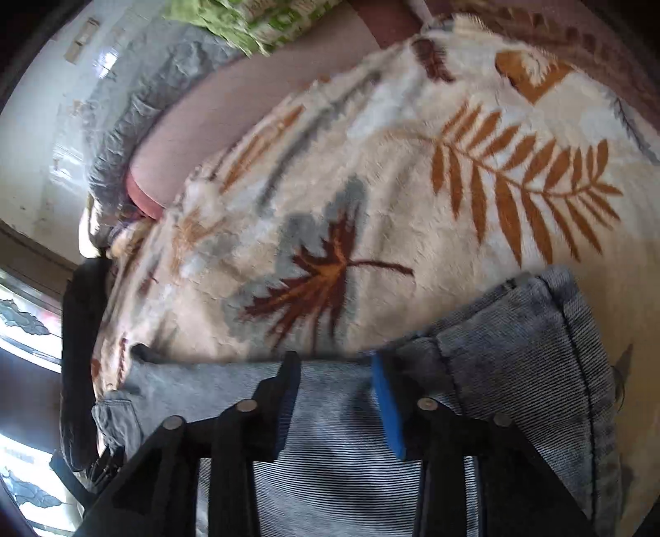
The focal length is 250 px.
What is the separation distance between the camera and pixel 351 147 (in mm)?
193

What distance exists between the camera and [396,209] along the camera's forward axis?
15.2 cm

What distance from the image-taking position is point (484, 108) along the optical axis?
0.456ft

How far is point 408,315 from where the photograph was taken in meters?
0.126

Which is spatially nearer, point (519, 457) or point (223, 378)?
point (519, 457)

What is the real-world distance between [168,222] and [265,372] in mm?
429

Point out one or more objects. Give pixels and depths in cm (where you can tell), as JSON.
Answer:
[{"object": "hem", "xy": [565, 289]}, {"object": "pants", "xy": [515, 355], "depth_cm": 8.2}]

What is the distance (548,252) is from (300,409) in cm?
15.6

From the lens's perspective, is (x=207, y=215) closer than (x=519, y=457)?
No

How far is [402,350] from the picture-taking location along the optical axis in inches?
4.32

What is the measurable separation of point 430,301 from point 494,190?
81mm

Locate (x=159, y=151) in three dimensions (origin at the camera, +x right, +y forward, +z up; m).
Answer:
(-0.400, 0.413, 0.320)

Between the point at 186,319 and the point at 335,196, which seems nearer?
the point at 335,196

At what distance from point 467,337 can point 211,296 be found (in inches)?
8.04

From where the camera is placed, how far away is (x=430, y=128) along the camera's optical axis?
0.159 meters

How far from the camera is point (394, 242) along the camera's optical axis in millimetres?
146

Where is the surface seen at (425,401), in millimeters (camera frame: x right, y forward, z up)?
(31, 77, -37)

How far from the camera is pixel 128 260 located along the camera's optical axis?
0.505 meters
